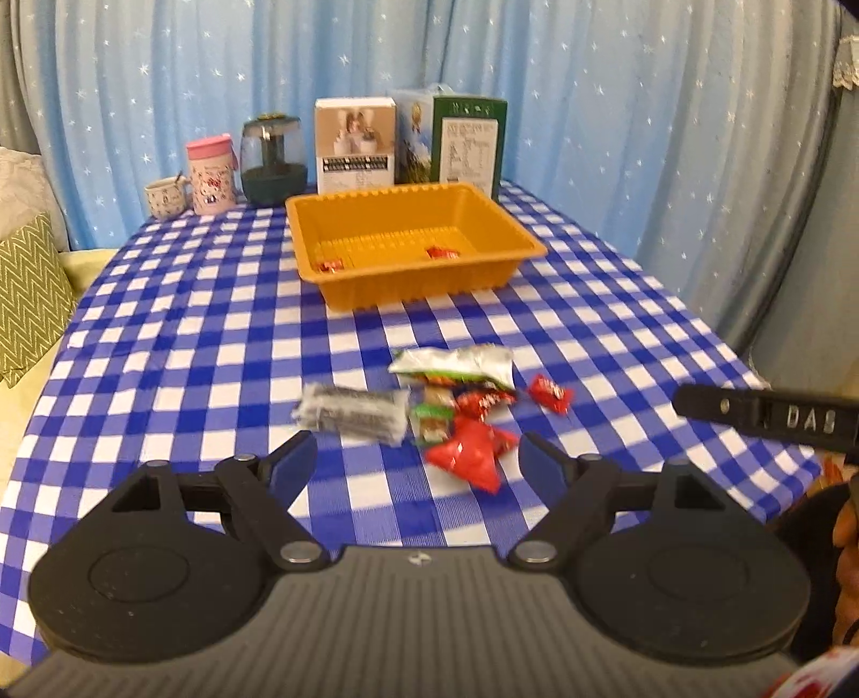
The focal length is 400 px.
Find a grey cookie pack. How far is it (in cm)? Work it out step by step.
Position in the image: (355, 414)
Opposite edges: (296, 409), (408, 419)
Size in the image = sqrt((408 - 296)**2 + (419 - 409)**2) = 112 px
Actual size ~ 8.6 cm
Depth = focal length * actual size / size in the image = 400 * 8.6 / 112 = 30.7 cm
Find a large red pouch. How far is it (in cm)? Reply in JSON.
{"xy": [473, 457], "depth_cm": 25.2}
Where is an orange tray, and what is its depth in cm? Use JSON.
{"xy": [419, 280], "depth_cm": 41.7}
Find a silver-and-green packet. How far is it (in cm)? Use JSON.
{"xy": [457, 365], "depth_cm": 33.6}
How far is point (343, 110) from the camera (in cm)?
56.5
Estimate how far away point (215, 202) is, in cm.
63.3
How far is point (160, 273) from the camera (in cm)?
46.5
